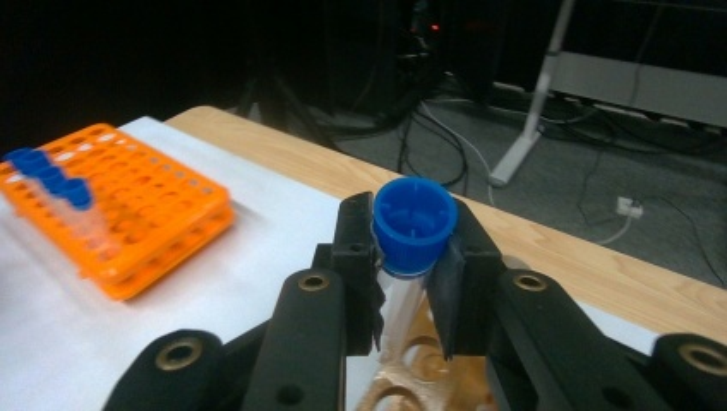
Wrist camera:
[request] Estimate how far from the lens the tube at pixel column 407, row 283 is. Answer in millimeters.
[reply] 92
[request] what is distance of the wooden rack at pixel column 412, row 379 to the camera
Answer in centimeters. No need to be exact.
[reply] 17
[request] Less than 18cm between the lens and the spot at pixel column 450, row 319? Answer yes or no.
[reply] yes
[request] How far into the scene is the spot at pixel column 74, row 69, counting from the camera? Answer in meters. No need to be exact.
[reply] 0.98
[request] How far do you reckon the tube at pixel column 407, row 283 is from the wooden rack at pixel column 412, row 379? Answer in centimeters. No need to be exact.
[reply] 10
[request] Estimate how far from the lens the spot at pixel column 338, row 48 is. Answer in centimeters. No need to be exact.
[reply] 143
